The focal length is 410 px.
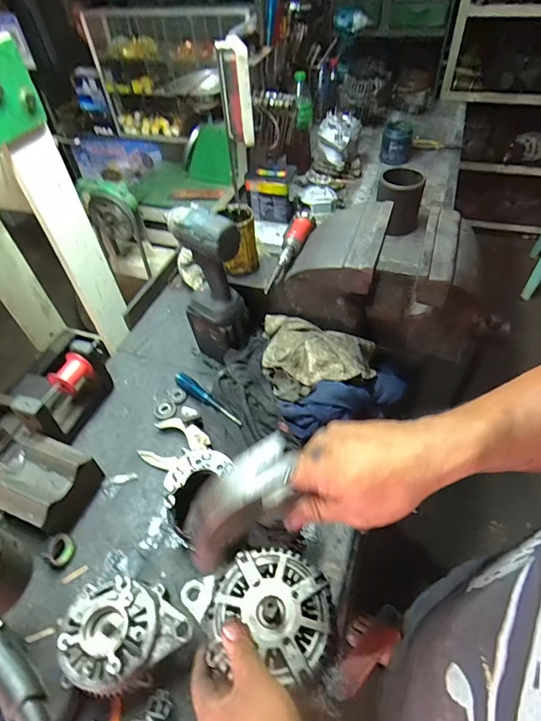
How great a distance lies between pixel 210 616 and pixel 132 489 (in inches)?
12.77

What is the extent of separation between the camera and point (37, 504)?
23.39 inches

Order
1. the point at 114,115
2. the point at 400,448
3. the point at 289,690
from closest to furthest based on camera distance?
the point at 400,448, the point at 289,690, the point at 114,115

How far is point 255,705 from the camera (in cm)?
35.4

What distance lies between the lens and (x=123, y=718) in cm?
50.2

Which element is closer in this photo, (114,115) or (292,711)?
(292,711)

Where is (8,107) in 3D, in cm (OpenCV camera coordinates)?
(-42.3, -40.7, 65.6)

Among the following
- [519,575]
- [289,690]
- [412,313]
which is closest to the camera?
[519,575]

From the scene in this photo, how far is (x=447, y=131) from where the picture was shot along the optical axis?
1749 millimetres

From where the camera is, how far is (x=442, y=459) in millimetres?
321

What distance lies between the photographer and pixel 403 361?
0.808 m

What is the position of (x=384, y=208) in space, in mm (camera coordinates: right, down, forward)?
(199, -265, 709)

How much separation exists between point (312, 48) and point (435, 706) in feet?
5.060

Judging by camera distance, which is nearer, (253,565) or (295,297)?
(253,565)

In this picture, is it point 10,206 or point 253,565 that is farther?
point 10,206

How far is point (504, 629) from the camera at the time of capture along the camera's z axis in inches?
10.38

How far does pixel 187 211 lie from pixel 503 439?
1.711 ft

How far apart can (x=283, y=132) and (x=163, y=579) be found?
1.061 metres

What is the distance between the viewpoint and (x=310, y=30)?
4.066 feet

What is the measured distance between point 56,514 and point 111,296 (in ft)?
1.785

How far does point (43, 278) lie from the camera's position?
1.143 metres

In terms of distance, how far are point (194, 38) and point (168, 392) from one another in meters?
1.202

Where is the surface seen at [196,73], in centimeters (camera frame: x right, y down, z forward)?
(-23.1, -89.8, 127.2)
